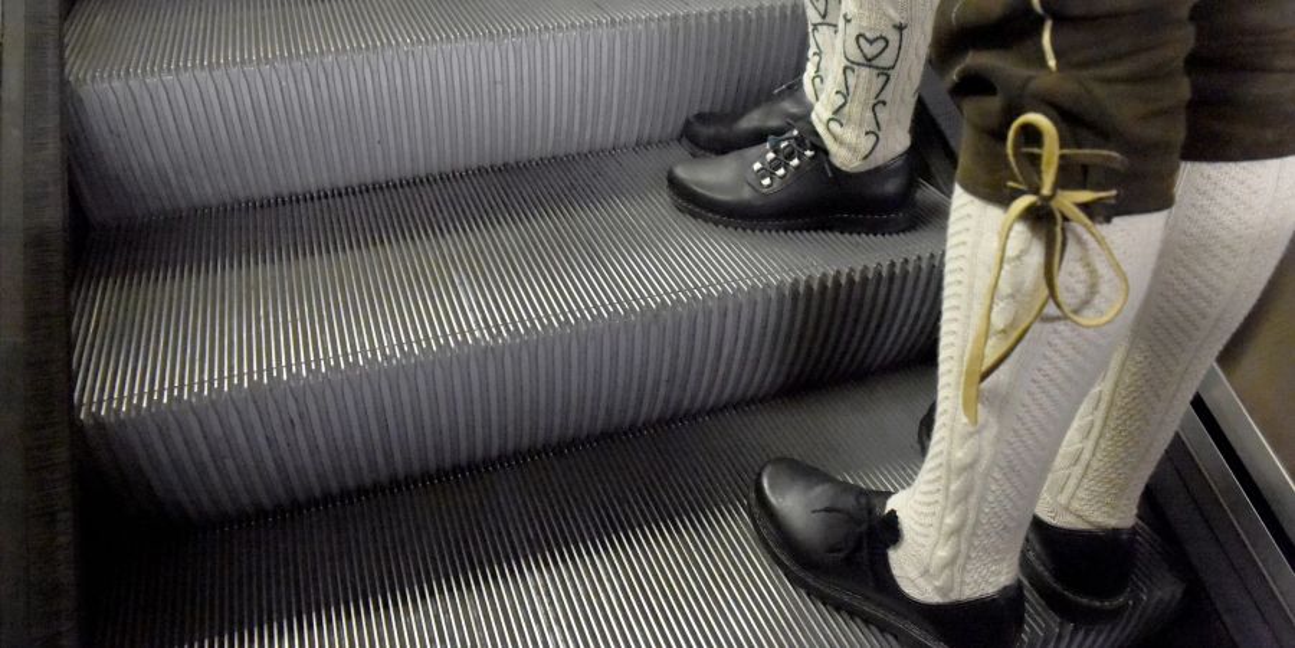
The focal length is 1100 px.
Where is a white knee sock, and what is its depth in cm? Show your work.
Location: (1012, 399)
Opposite edges: (934, 601), (1069, 226)
Size in the image = √((1069 - 934)² + (601 - 226)²) = 399 px
Actual size ≈ 32.2 cm
Distance from the camera = focal length × actual size / size in the image = 1100 × 32.2 / 399 = 88.8 cm
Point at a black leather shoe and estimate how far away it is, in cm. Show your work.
Location: (792, 189)
Opposite edges: (671, 180), (910, 195)
Size in the image = √((910 - 671)² + (195 - 180)²) = 239 px
Actual size ≈ 28.4 cm
Distance from the camera = focal length × actual size / size in the image = 1100 × 28.4 / 239 = 130.7 cm
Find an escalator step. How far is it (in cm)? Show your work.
Location: (455, 324)
Opposite edges: (81, 375), (937, 267)
Size in the image = √((937 - 81)² + (375 - 267)²) = 863 px
Actual size ≈ 95.8 cm
Distance from the camera = focal length × actual size / size in the image = 1100 × 95.8 / 863 = 122.1 cm
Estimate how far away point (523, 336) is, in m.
1.16
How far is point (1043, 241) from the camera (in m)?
0.81
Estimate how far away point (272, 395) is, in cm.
110.3
